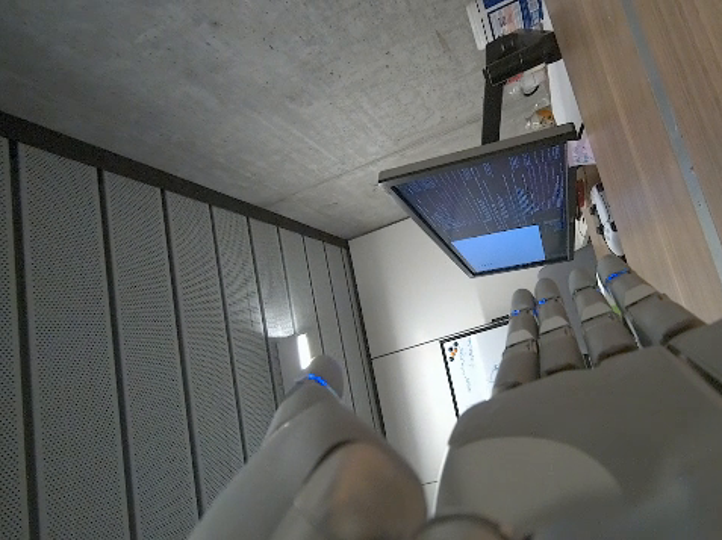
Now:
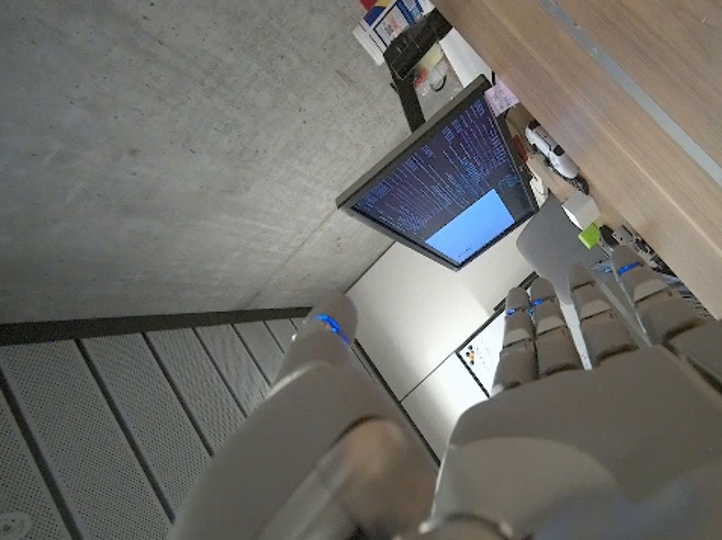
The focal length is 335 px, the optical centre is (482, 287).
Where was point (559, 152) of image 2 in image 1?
[613, 227]
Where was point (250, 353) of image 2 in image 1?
[253, 254]
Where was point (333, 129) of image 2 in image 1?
[412, 84]
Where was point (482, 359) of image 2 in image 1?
[461, 359]
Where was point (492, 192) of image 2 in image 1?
[535, 227]
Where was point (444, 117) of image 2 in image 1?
[517, 146]
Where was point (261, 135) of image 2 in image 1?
[341, 60]
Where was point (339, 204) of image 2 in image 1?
[382, 178]
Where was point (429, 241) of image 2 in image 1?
[455, 243]
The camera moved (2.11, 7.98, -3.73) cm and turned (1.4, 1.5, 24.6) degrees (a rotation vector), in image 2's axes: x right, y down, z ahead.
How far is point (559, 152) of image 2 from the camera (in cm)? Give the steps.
Same point in image 1: (613, 227)
Lens distortion: small, but non-square pixels can throw off triangulation
Depth by eye ≈ 76.7 cm
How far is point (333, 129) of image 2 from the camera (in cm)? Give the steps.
Same point in image 1: (412, 84)
Lens distortion: small, but non-square pixels can throw off triangulation
Depth by eye ≈ 141.4 cm
